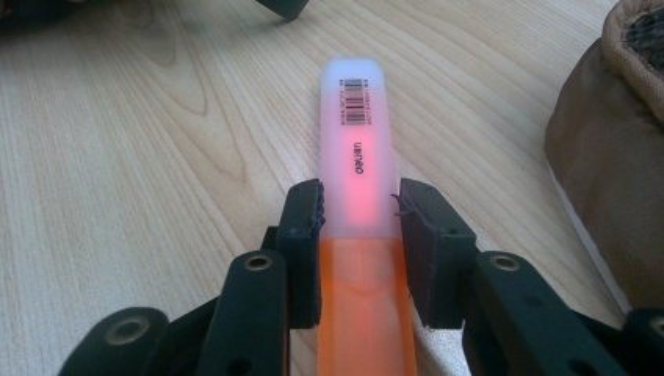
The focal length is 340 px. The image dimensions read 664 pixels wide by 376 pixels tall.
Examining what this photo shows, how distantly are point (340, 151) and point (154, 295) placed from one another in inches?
2.86

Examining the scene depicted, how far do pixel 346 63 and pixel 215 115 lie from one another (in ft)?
0.195

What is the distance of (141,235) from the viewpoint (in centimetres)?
11.6

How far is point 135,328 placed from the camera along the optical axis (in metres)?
0.055

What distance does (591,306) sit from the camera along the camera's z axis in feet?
0.323

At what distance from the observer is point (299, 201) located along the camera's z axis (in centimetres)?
8.4

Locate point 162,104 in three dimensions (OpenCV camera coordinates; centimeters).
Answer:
(-7.4, -3.7, 14.8)

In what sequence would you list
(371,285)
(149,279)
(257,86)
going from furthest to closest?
(257,86)
(149,279)
(371,285)

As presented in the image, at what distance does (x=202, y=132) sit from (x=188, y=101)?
0.068 feet

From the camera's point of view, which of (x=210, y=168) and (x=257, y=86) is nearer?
(x=210, y=168)

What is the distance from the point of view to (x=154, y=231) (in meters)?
0.116

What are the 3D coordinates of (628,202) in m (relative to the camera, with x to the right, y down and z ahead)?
(0.081, 0.004, 0.093)

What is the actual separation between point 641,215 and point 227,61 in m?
0.164

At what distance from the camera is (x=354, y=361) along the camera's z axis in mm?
72

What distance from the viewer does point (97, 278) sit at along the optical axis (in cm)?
10.8

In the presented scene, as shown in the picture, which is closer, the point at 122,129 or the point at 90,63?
the point at 122,129

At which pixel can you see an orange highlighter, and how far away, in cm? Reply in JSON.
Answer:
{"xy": [356, 157], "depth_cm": 9.7}

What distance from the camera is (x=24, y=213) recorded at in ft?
0.399

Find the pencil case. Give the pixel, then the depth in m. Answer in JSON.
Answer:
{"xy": [611, 157], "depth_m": 0.097}
